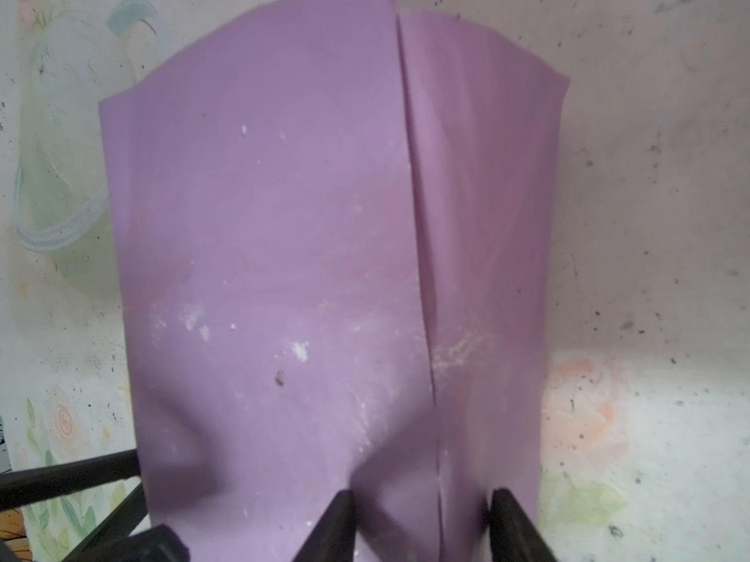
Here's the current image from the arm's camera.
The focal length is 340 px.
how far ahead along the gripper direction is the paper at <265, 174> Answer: The paper at <265, 174>: 3.3 cm.
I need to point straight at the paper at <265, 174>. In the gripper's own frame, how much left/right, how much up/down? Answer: Go 4.0 cm to the left and 7.8 cm up.
